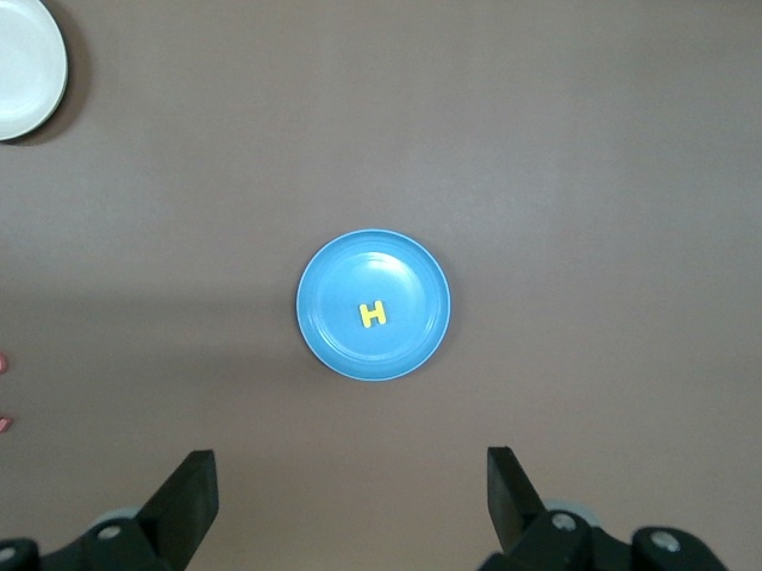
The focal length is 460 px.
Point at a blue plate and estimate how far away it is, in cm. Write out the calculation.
Location: (374, 292)
Edges: (297, 305), (449, 305)
Size in the image = 449 - 297 = 152 px
Physical size: about 19.7 cm
Distance from the camera = focal length * physical size / size in the image = 460 * 19.7 / 152 = 59.6 cm
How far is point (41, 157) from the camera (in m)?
0.597
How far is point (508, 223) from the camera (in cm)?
60.7
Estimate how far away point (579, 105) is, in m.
0.593
